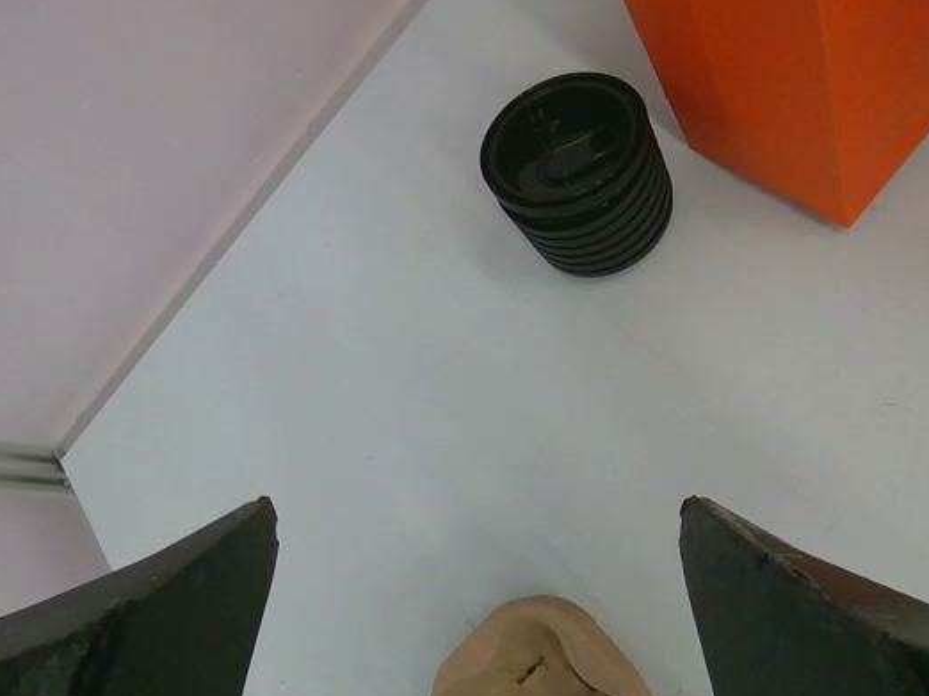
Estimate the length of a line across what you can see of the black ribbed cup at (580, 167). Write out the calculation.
True size ≈ 11.3 cm
Edges: (532, 89), (638, 261)
Size in pixels = √((638 − 532)² + (261 − 89)²) = 202 px
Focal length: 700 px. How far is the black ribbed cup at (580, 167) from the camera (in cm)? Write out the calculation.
Depth = focal length × true size ÷ size in pixels = 700 × 11.3 ÷ 202 = 39.2 cm
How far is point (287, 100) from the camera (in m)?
0.557
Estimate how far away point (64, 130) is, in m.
0.472
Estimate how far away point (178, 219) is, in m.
0.573
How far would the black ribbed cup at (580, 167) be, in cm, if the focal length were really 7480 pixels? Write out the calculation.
Depth = focal length × true size ÷ size in pixels = 7480 × 11.3 ÷ 202 = 418.4 cm
